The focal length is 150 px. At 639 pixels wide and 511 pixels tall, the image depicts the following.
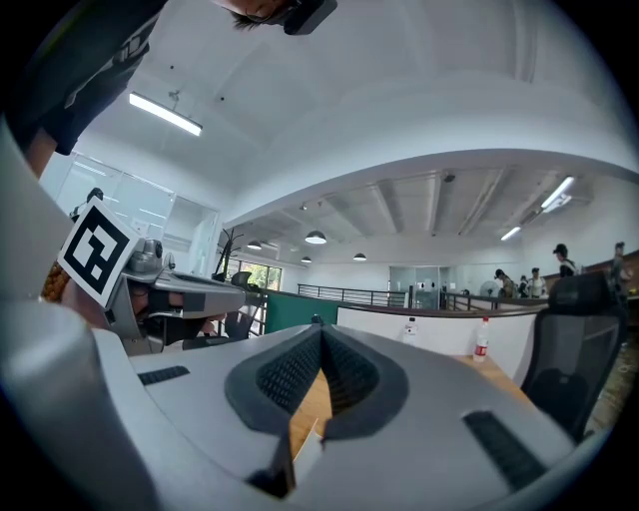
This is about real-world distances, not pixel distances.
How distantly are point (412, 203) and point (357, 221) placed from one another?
6.270 ft

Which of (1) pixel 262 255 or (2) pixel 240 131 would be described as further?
(1) pixel 262 255

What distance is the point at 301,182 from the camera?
64.47 inches

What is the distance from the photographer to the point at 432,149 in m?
0.875

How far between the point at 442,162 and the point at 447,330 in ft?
3.988

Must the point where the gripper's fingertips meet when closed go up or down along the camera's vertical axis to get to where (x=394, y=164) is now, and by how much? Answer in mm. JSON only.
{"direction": "up", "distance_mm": 782}

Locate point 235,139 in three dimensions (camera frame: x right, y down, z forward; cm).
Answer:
(-166.0, -218.7, 226.3)

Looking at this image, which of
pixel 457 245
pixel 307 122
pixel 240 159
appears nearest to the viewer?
pixel 307 122

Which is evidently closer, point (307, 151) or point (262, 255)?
point (307, 151)

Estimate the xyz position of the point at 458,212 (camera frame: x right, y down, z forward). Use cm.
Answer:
(398.8, -117.6, 339.8)

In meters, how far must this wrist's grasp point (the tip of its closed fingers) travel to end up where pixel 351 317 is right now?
0.923

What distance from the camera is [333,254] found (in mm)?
6295

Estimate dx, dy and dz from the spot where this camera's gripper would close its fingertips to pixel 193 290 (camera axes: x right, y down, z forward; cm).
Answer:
(-11.6, -1.6, 1.0)

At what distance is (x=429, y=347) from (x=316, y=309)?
30.93 inches

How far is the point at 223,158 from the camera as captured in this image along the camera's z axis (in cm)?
265.2

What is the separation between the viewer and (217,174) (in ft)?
8.506

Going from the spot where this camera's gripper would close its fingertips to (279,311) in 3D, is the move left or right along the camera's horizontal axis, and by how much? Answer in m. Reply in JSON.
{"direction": "left", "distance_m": 0.353}

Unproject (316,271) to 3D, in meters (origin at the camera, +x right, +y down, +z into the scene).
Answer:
(-0.221, 0.812, 6.241)

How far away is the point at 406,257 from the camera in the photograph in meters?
5.026

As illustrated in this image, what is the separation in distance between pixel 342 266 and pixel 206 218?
486.1 cm

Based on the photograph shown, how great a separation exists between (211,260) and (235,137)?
7.965 feet

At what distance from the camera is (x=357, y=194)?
3.727 metres

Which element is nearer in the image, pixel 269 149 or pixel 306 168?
pixel 306 168

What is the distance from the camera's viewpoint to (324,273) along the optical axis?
6076 millimetres

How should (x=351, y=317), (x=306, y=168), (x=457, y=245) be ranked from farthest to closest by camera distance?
(x=457, y=245) → (x=306, y=168) → (x=351, y=317)

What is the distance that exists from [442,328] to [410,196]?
3.856m

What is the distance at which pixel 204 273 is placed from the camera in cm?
240.8
